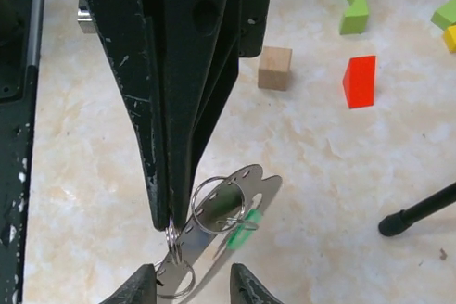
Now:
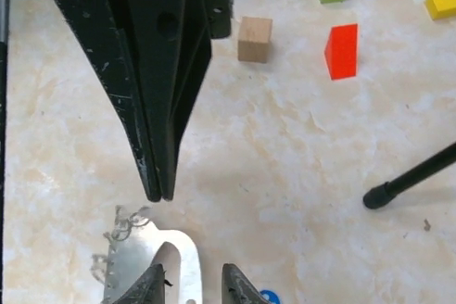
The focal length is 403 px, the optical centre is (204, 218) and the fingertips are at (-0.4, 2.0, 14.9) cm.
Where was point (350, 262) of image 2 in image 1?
[365, 289]
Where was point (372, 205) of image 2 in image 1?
[387, 232]
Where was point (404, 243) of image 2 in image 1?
[420, 271]
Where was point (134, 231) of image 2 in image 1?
[151, 251]
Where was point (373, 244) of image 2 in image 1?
[389, 271]
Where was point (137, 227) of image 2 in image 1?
[154, 247]
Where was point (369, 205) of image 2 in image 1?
[384, 232]
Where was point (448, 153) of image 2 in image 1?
out of view
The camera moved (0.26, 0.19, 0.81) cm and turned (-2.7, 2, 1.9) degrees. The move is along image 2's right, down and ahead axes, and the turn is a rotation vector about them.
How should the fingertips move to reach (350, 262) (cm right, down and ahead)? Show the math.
In image 1: (365, 289)
Lens distortion: small
With the camera's turn undone = (365, 289) rotated by (2.7, -2, -1.9) degrees = (350, 264)
Parallax in y = 264 − 262 = 2 px, too small to triangulate
Depth by eye ≈ 34.3 cm
Right of the camera ≈ 12.6 cm
Down from the camera ≈ 3.8 cm
Offset = (right, down, depth) − fingertips = (12.6, 3.8, 34.3) − (-0.4, 2.0, 14.9) = (13.0, 1.8, 19.4) cm
Between the fingers? no
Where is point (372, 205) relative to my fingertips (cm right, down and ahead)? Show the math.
In image 1: (387, 232)
Lens distortion: small
With the camera's turn undone = (387, 232) rotated by (2.7, -2, -1.9) degrees = (370, 207)
Parallax in x = 370 − 372 = -2 px, too small to triangulate
Depth by eye ≈ 34.7 cm
Right of the camera ≈ 14.6 cm
Down from the camera ≈ -1.2 cm
Offset = (right, down, depth) − fingertips = (14.6, -1.2, 34.7) − (-0.4, 2.0, 14.9) = (15.0, -3.2, 19.8) cm
Between the fingers? no
